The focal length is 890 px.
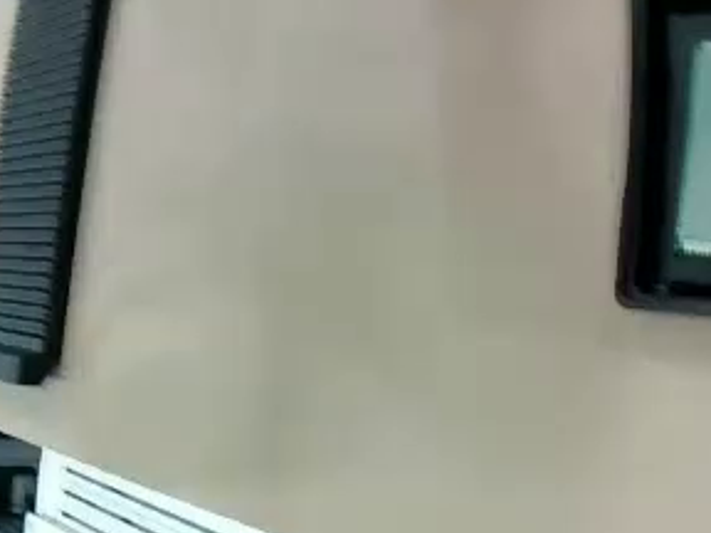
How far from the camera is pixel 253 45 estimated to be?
2.421 ft

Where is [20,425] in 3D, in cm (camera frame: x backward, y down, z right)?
(-90.2, 16.8, -36.1)

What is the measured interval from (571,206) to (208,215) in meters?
0.333

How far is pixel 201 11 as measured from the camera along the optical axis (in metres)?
0.789

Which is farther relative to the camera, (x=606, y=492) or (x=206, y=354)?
(x=206, y=354)

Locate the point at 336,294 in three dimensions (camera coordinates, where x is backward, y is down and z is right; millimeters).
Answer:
(-640, 20, -13)

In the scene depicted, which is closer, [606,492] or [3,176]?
[606,492]

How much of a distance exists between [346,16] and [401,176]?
0.146m

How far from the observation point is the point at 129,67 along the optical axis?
33.58 inches

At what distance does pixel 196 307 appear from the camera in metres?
0.740

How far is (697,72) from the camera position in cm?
47.2

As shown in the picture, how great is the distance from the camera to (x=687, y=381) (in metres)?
0.467

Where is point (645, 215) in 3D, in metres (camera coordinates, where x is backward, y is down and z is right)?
(-0.475, -0.031, 0.160)

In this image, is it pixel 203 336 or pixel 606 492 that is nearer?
pixel 606 492

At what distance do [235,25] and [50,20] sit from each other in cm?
30.0

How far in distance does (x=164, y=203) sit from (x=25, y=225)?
21.2cm

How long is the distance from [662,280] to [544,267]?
85mm

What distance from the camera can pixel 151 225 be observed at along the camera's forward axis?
0.795m

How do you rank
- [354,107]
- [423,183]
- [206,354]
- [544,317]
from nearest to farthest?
[544,317] < [423,183] < [354,107] < [206,354]

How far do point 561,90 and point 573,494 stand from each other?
0.808 feet

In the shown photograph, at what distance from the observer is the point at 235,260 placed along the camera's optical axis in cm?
71.4

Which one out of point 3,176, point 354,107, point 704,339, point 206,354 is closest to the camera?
point 704,339

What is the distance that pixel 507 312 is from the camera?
548 mm
